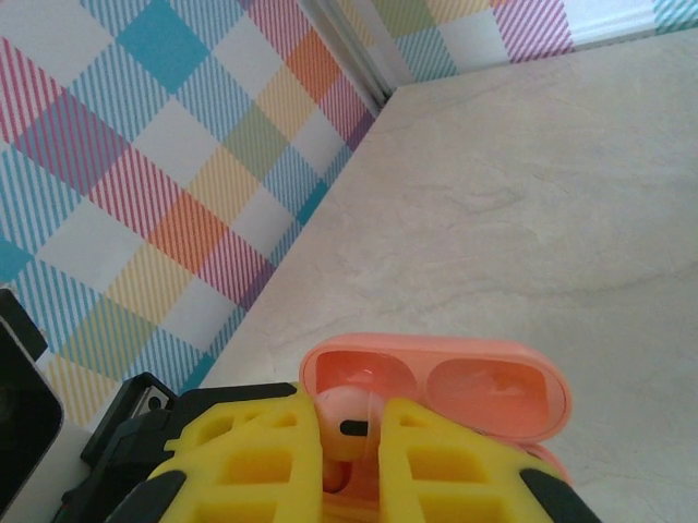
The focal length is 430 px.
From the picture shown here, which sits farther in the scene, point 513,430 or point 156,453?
point 156,453

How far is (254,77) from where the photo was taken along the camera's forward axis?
64.1 centimetres

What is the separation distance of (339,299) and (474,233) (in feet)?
0.58

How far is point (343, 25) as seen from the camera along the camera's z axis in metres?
0.71

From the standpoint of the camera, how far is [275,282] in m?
0.62

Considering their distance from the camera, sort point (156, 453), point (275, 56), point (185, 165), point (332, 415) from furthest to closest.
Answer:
point (275, 56) > point (185, 165) > point (156, 453) > point (332, 415)

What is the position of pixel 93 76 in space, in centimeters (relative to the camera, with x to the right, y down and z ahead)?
(-29.5, -22.0, 50.0)

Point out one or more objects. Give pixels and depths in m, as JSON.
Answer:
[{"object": "salmon-pink earbud", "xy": [351, 412], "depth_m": 0.088}, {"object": "open lid", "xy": [480, 387], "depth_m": 0.094}]

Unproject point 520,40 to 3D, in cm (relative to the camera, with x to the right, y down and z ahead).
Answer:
(24.2, -30.5, 58.2)

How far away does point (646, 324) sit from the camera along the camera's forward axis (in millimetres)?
317

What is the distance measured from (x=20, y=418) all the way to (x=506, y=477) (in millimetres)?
108

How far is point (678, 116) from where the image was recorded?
0.40 m

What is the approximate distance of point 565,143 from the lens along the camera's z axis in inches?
18.16

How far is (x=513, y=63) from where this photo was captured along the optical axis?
0.62m

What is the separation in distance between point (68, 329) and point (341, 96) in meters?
0.56

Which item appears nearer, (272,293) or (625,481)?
(625,481)

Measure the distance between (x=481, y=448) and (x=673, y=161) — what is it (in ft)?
1.41

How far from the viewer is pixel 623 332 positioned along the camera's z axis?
32.2 centimetres
